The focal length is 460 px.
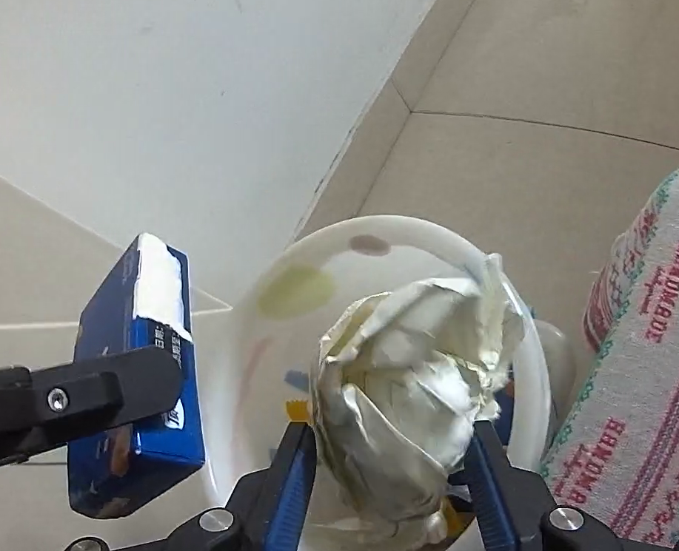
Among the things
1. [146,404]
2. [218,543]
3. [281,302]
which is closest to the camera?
[218,543]

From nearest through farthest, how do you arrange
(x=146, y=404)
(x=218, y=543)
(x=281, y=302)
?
(x=218, y=543) → (x=146, y=404) → (x=281, y=302)

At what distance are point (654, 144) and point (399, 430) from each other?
1.778ft

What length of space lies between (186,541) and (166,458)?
1.77 inches

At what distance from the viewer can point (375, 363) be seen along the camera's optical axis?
120 mm

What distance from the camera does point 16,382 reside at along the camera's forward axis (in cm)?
8.0

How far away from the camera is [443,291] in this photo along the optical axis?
12.6 cm

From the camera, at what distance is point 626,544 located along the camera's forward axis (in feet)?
0.203

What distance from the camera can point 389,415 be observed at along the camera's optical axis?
0.115 meters

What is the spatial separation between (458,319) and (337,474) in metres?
0.056

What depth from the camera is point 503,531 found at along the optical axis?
0.237 ft

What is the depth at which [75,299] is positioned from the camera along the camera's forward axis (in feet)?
1.219

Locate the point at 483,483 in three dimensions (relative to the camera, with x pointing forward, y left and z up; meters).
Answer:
(0.090, -0.032, -0.046)

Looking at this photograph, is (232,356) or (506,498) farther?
(232,356)

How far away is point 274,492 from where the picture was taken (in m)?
0.087

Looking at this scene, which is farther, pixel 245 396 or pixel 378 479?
pixel 245 396

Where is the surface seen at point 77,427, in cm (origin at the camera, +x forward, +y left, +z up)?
(9.2, 6.4, -3.5)

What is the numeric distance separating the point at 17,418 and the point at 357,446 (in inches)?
3.33

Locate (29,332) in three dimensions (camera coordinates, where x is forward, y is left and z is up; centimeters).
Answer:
(33.3, 27.7, -4.5)

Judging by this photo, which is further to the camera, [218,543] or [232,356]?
[232,356]

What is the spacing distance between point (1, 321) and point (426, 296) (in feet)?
1.208

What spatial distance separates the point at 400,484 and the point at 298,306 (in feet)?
0.485

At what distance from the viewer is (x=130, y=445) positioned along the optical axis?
10.7 centimetres
